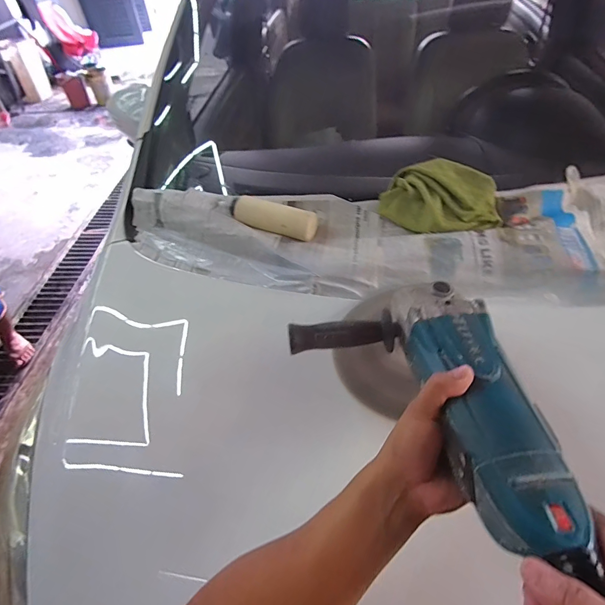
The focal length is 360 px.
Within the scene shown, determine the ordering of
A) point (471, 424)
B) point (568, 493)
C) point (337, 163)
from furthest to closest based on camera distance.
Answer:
point (337, 163) → point (471, 424) → point (568, 493)

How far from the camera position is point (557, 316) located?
55.1 centimetres

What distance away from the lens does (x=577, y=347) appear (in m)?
0.52

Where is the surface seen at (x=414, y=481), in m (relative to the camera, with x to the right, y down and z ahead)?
(0.099, 0.158, 0.321)

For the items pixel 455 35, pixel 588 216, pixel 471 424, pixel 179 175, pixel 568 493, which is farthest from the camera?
pixel 455 35

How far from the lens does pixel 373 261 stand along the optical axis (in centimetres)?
59.1

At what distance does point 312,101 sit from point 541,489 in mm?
1773

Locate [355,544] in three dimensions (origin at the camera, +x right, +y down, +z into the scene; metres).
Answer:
(0.046, 0.209, 0.313)

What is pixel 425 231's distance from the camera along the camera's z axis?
2.059 ft

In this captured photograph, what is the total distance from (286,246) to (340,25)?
1.76 m

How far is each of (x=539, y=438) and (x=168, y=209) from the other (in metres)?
0.73

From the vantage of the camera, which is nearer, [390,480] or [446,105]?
[390,480]

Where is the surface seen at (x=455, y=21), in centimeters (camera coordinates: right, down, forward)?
(68.9, -126.5, 161.5)

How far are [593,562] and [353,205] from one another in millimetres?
566

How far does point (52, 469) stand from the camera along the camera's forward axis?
22.44 inches

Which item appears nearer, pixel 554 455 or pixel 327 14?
pixel 554 455

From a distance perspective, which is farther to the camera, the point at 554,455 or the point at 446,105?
the point at 446,105

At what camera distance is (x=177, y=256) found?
709mm

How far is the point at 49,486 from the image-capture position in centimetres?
56.4

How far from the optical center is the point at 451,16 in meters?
1.61

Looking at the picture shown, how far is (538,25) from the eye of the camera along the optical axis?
1.62 m

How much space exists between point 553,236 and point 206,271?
1.960 ft

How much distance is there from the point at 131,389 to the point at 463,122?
44.28 inches
